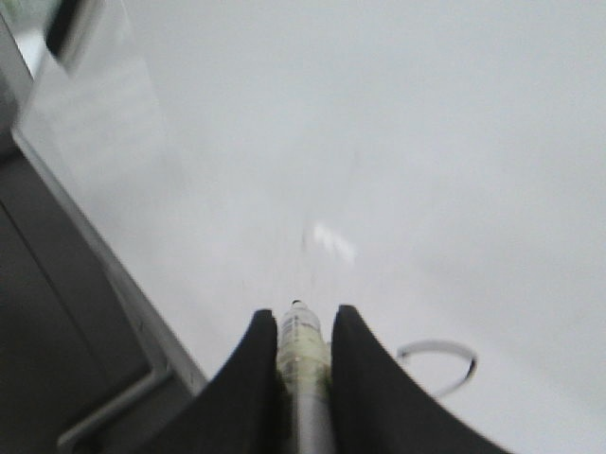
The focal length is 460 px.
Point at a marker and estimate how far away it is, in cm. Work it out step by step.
Pixel: (300, 369)
Edges: (281, 378), (330, 376)
Apparent size = √((330 − 281)² + (378 − 376)²) = 49 px
Physical size ≈ 1.0 cm
Distance = focal length × physical size ÷ apparent size = 460 × 1.0 ÷ 49 = 9.4 cm
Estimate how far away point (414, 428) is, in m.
0.065
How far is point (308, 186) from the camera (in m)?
0.380
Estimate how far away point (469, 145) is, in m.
0.295
